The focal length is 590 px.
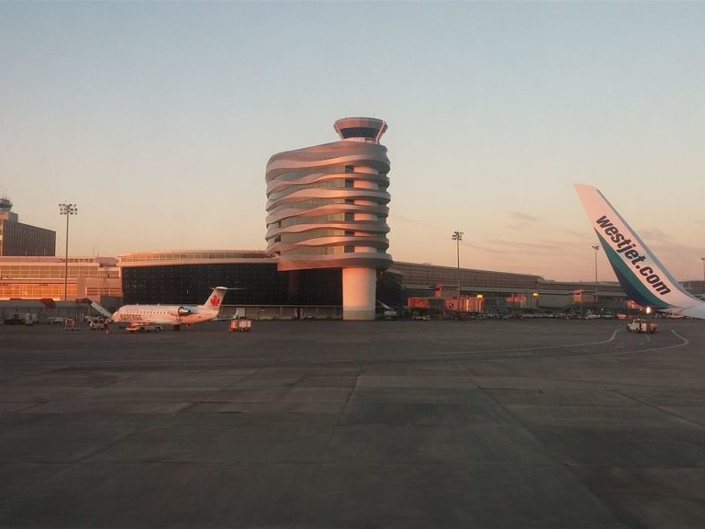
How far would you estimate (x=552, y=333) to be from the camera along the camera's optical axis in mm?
69339

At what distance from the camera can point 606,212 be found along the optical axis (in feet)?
39.8

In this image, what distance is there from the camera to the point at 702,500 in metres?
10.6

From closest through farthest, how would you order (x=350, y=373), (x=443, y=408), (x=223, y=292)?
(x=443, y=408)
(x=350, y=373)
(x=223, y=292)

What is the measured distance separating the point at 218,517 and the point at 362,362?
89.6ft

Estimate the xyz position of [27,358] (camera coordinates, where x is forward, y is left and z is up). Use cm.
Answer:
(3994, 2121, -618)

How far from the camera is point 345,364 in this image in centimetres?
3599

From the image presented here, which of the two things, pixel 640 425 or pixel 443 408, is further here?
pixel 443 408

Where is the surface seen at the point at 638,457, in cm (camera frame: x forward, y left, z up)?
(1359, -667, -451)

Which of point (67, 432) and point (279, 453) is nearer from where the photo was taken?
point (279, 453)

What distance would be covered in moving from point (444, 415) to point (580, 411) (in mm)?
4743

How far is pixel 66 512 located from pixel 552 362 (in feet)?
106

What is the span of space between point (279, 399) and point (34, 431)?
828cm

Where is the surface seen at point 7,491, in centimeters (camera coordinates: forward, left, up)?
(1142, 643, -425)

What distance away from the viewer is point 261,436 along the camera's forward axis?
16.1 m

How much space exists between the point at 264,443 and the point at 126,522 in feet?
19.1

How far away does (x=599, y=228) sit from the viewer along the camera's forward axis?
39.9 ft

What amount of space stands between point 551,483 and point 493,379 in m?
17.2

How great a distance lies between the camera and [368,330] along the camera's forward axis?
79.9 m

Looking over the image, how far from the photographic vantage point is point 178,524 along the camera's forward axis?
9.60m

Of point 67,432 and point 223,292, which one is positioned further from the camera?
point 223,292

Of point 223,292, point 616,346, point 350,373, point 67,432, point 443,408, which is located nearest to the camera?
point 67,432

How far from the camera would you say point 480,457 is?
13686 millimetres
